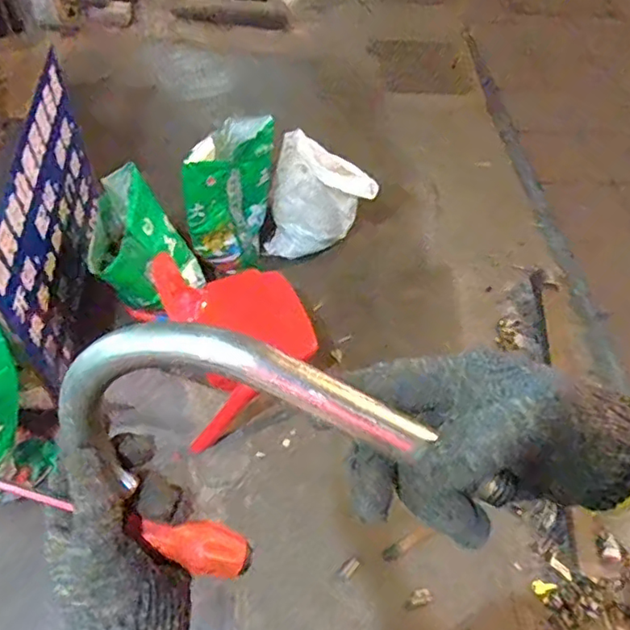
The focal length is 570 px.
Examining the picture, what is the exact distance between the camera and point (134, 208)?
4.349 feet

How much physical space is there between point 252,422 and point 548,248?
1.15m

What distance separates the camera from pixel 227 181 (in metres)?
1.55

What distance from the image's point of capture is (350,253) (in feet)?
5.79

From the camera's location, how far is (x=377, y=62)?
2480 mm

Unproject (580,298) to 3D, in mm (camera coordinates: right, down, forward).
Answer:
(833, -54, 1807)

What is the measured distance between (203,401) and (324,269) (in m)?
0.55

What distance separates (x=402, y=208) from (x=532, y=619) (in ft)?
3.85

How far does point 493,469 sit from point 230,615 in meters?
1.11

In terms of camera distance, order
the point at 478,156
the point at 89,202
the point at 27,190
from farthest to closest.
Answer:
the point at 478,156, the point at 89,202, the point at 27,190

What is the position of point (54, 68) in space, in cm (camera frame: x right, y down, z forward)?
(-62.1, -58.9, 134.1)

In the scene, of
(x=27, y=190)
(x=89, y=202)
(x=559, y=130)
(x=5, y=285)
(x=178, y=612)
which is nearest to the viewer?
(x=178, y=612)

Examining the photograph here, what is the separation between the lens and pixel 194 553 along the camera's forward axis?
1.217 ft

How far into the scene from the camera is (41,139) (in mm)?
1245

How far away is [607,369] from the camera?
1.65 meters

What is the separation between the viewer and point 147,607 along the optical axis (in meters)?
0.34

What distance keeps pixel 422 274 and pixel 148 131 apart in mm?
1290

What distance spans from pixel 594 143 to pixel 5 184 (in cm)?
154.4

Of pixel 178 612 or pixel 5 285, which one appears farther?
pixel 5 285

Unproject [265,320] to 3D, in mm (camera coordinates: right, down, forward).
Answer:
(-119, 13, 1385)

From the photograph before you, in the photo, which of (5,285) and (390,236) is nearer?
(5,285)

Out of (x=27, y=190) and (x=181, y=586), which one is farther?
(x=27, y=190)

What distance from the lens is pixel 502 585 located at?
53.77 inches
